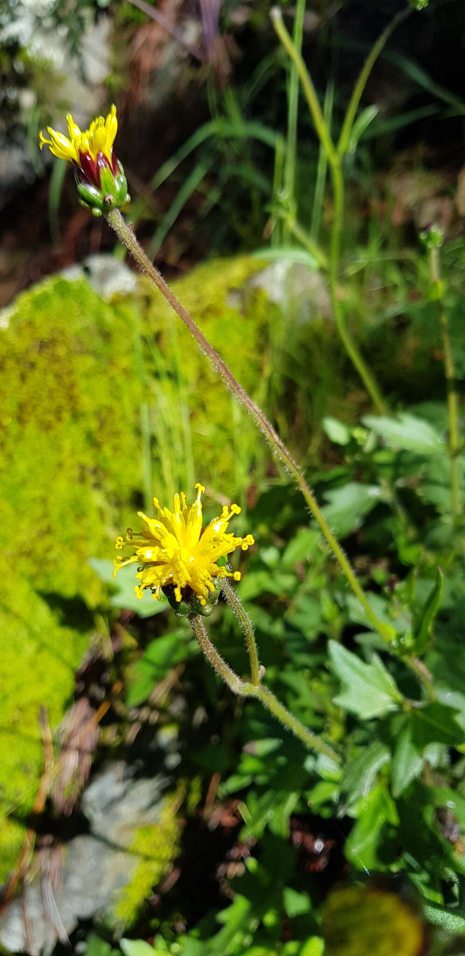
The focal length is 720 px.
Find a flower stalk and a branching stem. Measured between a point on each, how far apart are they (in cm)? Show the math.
Flower stalk: pixel (250, 408), depth: about 9.6 cm
Branching stem: pixel (257, 692), depth: about 10.3 cm
Difference in the image plane: about 4.0 cm
Depth difference = 10.3 - 9.6 = 0.7 cm
Straight-line distance = sqrt(difference in the image plane^2 + depth difference^2) = sqrt(4.0^2 + 0.7^2) = 4.1 cm
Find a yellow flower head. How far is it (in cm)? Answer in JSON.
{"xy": [182, 549], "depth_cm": 9.8}
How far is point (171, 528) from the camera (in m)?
0.10
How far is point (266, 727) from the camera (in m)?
0.13
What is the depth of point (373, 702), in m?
0.11
